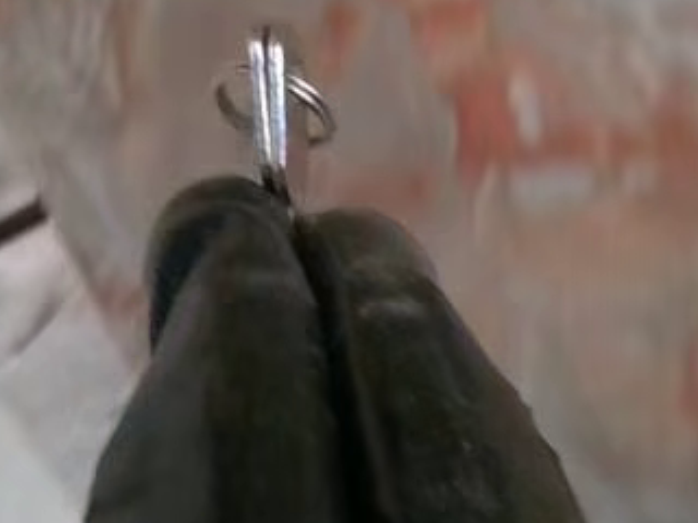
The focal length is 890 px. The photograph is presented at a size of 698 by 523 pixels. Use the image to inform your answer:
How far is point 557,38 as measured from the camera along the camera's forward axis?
0.280 m

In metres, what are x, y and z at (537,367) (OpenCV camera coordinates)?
(0.073, 0.041, 0.358)

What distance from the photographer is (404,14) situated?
0.313 meters

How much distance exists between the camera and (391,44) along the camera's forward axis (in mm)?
324

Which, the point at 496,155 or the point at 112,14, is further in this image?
the point at 112,14

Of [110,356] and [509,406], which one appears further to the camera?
[110,356]

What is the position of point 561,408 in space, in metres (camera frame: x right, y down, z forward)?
(0.082, 0.057, 0.361)

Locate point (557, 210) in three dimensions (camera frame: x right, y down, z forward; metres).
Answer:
(0.072, -0.019, 0.314)

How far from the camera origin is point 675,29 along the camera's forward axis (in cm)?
25.6

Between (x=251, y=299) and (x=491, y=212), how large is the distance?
0.271 m

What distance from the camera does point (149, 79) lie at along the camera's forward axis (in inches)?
17.12

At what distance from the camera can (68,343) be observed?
0.814 metres

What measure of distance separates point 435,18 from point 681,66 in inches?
3.37

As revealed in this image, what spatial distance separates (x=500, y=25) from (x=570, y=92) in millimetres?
32

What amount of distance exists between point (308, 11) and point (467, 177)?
3.58 inches

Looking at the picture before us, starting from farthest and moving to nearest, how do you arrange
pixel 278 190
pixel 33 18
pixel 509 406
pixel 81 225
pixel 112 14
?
pixel 81 225 → pixel 33 18 → pixel 112 14 → pixel 278 190 → pixel 509 406

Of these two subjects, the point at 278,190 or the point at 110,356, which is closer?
the point at 278,190

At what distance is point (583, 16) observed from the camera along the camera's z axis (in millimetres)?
271

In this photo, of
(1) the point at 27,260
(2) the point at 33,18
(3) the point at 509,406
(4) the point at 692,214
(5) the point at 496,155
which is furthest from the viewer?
(1) the point at 27,260

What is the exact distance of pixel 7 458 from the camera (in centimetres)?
77.5

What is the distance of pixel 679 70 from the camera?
0.262 m

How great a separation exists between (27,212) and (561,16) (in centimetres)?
50.4

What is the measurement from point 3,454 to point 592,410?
1.946 ft
